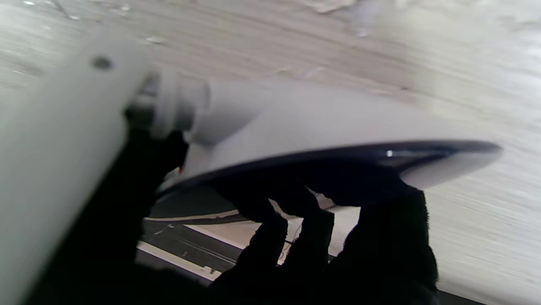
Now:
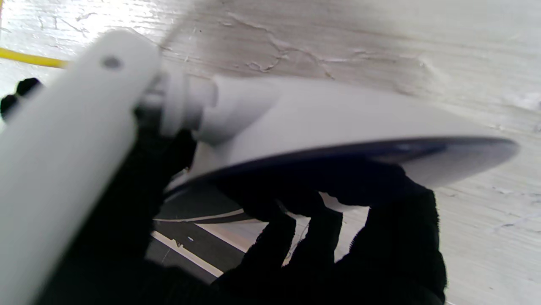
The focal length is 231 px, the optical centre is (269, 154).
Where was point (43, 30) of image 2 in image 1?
out of view
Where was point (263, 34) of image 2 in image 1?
out of view
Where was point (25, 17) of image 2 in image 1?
out of view
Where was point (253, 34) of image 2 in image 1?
out of view
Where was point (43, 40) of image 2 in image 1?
out of view
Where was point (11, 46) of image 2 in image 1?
out of view
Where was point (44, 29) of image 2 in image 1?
out of view
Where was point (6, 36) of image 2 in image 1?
out of view
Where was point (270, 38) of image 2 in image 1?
out of view
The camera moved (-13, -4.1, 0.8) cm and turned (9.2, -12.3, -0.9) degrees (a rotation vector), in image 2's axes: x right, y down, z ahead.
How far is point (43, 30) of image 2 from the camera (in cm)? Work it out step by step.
Same point in image 1: out of view, so can't triangulate
Depth ≈ 20.0 cm
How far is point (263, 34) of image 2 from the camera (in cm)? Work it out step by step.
Same point in image 1: out of view, so can't triangulate
Depth ≈ 12.1 cm
